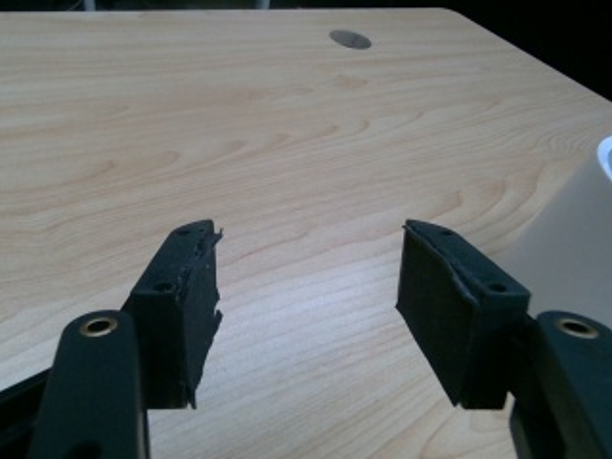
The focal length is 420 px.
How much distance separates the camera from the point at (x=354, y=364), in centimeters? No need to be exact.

roughly 20 centimeters

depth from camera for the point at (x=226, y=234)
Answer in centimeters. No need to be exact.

roughly 24 centimeters

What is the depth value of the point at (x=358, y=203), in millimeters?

roughly 285 millimeters

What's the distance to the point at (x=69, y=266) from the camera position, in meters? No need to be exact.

roughly 0.20 meters

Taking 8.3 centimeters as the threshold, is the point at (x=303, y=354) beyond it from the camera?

yes

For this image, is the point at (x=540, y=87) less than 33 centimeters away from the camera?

no

